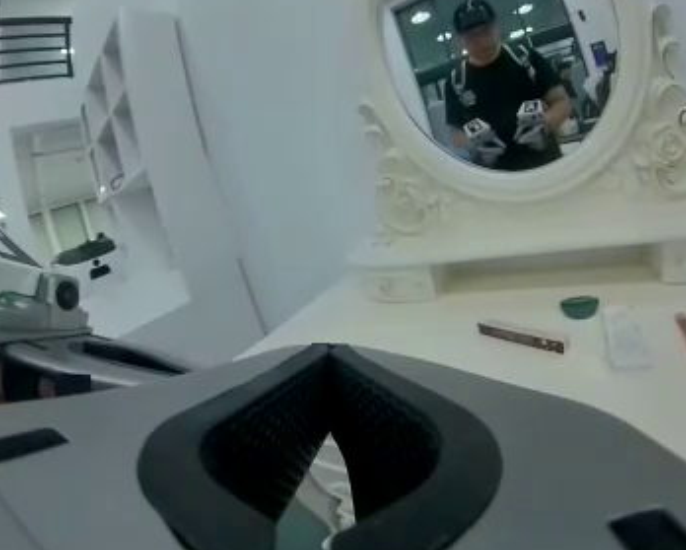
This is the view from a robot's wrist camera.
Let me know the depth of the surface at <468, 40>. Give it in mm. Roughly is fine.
Measured from the camera, the surface at <468, 40> is 434 mm away.

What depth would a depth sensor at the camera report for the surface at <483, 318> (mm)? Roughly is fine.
Along the camera's viewing axis, the surface at <483, 318> is 472 mm out.

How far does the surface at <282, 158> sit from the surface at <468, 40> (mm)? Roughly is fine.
The segment joining the surface at <468, 40> and the surface at <282, 158> has a length of 596 mm.

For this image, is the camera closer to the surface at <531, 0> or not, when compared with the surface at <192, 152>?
yes

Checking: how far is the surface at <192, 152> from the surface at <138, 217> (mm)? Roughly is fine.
The distance separating the surface at <192, 152> and the surface at <138, 217> is roughly 564 mm.

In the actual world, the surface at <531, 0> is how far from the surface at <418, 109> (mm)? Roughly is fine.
A straight line from the surface at <531, 0> to the surface at <418, 109> would be 312 mm long.

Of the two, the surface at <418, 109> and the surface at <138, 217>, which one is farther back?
Of the surface at <418, 109> and the surface at <138, 217>, the one sitting further away is the surface at <138, 217>.

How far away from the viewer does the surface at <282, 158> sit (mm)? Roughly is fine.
The camera sees the surface at <282, 158> at a depth of 830 mm.

